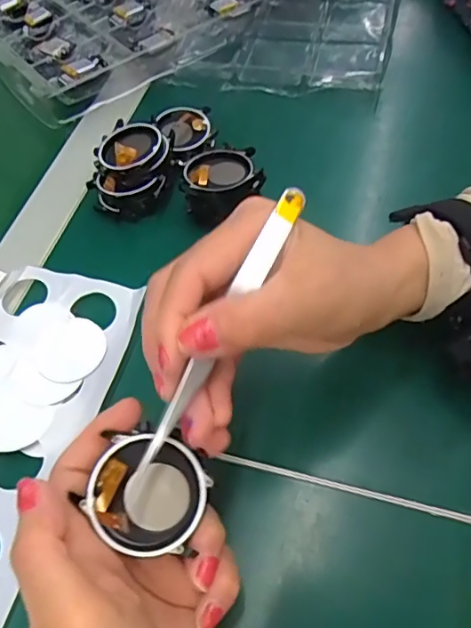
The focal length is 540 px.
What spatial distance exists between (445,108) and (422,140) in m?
0.040

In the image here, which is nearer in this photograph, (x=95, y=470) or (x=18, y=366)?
(x=95, y=470)

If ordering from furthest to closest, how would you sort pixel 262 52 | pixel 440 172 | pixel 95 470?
pixel 262 52, pixel 440 172, pixel 95 470

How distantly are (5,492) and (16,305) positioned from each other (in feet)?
0.370

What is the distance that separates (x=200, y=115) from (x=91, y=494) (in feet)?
0.985

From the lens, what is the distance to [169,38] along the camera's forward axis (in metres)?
0.443

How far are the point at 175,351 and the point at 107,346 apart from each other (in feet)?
0.436

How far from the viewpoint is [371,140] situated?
0.401m

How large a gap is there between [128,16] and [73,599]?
1.565 ft

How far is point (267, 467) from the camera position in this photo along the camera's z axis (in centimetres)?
27.3

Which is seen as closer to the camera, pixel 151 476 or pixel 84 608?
pixel 84 608

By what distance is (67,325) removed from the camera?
31.9 cm

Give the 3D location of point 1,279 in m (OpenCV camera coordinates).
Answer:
(-0.153, -0.022, 0.348)

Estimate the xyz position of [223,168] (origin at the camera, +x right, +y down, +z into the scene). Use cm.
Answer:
(-0.8, -9.5, 34.8)

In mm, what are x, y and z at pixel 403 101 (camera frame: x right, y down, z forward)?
(132, -167, 422)

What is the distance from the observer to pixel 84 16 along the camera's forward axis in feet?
1.626

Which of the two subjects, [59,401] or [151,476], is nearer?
[151,476]

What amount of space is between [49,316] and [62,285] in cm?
2.2

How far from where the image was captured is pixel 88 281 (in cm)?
33.4

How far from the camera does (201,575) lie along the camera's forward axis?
0.200m

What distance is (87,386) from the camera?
0.299m

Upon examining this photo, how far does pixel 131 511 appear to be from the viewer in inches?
8.22

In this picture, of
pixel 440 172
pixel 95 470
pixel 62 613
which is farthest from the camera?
pixel 440 172
